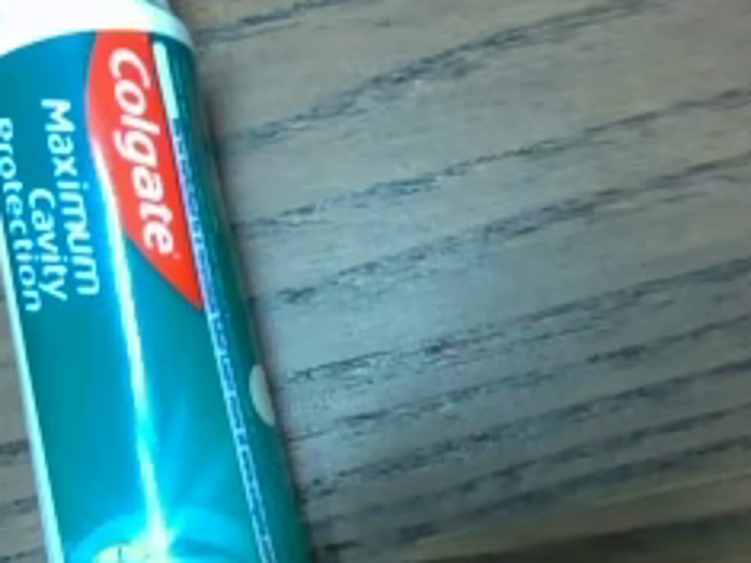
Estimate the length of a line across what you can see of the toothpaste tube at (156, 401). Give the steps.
True span: about 2.1 cm
Endpoints: (30, 432), (260, 376)
Apparent span = sqrt((260 - 30)^2 + (432 - 376)^2) = 237 px
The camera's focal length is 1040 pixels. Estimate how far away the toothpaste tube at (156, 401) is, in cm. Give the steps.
Depth = focal length * true span / apparent span = 1040 * 2.1 / 237 = 9.2 cm
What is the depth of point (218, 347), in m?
0.090
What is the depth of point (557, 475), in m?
0.104
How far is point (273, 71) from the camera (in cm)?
11.2
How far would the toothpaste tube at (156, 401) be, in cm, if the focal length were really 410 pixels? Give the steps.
Depth = focal length * true span / apparent span = 410 * 2.1 / 237 = 3.6 cm
